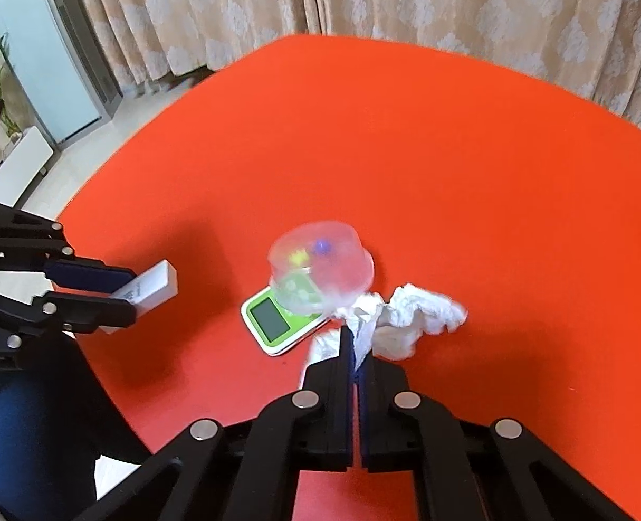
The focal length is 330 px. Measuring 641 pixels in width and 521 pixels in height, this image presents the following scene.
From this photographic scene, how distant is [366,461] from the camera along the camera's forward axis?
0.067m

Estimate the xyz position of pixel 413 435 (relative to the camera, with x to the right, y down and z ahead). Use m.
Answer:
(0.022, 0.043, 0.070)

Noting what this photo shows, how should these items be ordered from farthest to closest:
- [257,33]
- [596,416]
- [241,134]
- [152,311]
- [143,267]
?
[257,33] > [241,134] > [143,267] > [152,311] > [596,416]

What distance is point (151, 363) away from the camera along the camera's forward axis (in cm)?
18.9

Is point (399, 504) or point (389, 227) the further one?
point (389, 227)

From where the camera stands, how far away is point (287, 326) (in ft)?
0.596

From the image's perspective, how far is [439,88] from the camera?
30.2cm

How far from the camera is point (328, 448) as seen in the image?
6.7 centimetres

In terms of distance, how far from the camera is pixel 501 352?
15.6 cm

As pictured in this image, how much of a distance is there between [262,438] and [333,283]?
115 millimetres

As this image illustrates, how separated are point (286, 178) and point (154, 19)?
61.57 inches

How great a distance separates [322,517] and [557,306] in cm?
18.3

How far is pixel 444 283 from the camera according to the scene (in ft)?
0.608

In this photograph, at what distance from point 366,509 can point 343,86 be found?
378 mm

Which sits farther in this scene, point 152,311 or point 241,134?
point 241,134

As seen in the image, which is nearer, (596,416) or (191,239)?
(596,416)

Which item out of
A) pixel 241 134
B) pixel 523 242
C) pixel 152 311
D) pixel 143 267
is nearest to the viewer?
pixel 523 242

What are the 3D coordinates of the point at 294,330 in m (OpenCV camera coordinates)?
(-0.015, 0.039, 0.180)

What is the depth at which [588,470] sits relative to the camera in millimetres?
103

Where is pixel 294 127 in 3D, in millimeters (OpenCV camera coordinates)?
(-27, -128, 296)

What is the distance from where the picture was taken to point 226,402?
0.554ft

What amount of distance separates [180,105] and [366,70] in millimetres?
250

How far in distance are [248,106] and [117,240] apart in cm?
20.5
